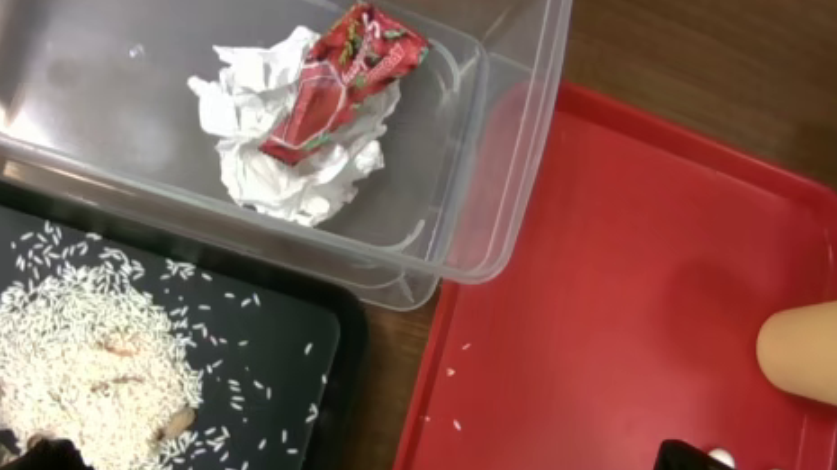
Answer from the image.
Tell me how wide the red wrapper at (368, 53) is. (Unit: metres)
0.041
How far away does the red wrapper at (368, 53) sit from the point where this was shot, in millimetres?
351
